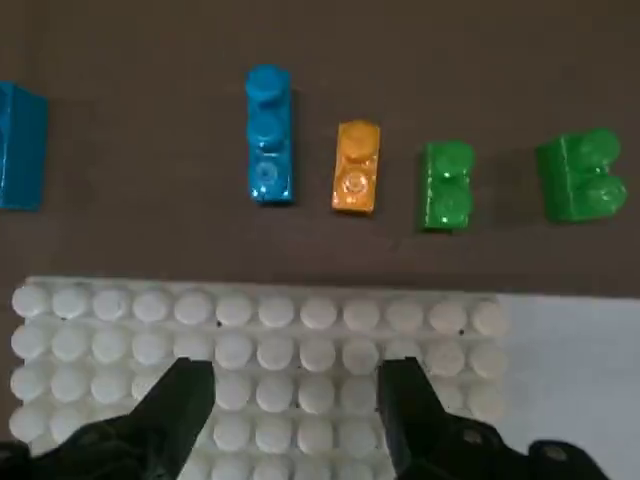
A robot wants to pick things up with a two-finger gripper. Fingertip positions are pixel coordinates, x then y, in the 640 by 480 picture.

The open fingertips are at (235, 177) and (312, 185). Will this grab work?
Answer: Yes

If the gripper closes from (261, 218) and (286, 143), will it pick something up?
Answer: No

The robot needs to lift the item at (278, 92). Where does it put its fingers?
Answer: [[239, 141], [307, 139]]

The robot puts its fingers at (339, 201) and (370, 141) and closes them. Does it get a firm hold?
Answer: No

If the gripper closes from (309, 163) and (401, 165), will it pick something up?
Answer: Yes

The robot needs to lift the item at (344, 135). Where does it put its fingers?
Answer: [[321, 169], [388, 174]]

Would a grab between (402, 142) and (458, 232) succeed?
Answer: No

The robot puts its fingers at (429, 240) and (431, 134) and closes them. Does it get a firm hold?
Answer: Yes

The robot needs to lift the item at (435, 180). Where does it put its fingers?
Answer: [[409, 186], [474, 189]]

